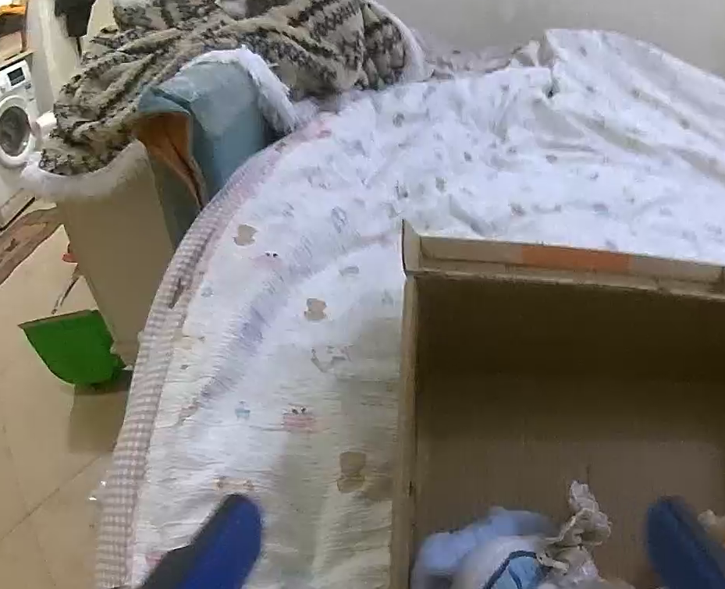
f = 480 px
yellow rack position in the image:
Not found
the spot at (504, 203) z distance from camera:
597 millimeters
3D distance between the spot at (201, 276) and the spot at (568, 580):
364 millimeters
